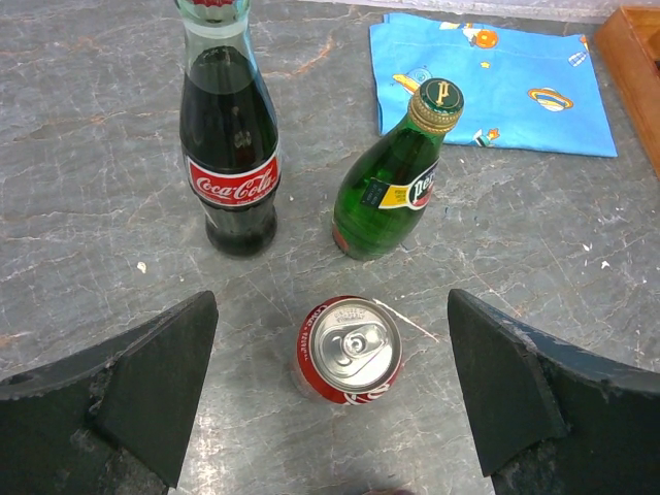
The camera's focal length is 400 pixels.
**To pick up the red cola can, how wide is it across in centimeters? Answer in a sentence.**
It's about 6.0 centimeters across.

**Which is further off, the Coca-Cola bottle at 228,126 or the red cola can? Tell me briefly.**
Looks like the red cola can.

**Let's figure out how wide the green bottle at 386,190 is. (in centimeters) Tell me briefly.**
About 4.9 centimeters, judging by the image.

